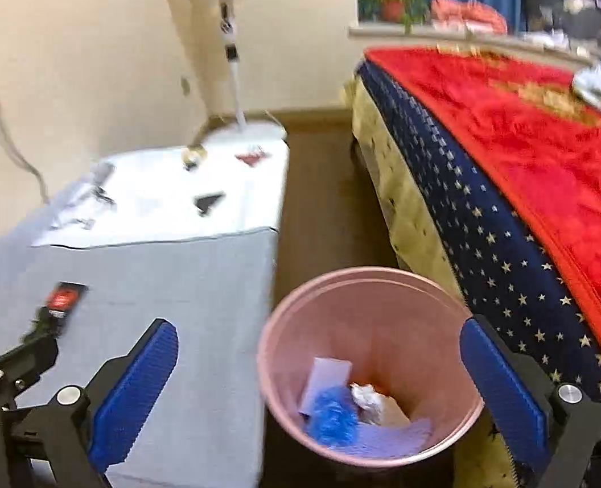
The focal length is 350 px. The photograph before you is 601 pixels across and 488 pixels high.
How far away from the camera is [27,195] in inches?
20.29

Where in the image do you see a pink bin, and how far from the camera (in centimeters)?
[460, 309], 38.1 centimeters

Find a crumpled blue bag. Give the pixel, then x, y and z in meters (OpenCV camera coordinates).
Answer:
[332, 414], at (0.042, 0.236, 0.442)

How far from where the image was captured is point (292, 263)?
979 mm

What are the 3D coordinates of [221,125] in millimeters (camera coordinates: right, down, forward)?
(-410, -597, 1684)

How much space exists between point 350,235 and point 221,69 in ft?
3.636

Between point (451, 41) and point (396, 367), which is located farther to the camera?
point (451, 41)

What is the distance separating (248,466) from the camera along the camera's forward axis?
25.6cm

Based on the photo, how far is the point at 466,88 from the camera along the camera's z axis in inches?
24.00

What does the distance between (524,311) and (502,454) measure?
0.150m

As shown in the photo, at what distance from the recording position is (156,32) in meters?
1.030

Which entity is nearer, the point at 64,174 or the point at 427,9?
the point at 64,174

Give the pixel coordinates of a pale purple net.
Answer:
[395, 437]

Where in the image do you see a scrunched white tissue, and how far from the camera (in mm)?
[375,402], 479 mm

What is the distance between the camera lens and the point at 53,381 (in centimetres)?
31.8

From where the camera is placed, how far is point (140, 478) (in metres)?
0.242

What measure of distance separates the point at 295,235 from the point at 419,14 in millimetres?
1546

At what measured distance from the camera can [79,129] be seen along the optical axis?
2.229 feet

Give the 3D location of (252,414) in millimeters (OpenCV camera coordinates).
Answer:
(-46, 159, 296)

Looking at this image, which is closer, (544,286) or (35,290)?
(544,286)

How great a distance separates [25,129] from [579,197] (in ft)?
2.872
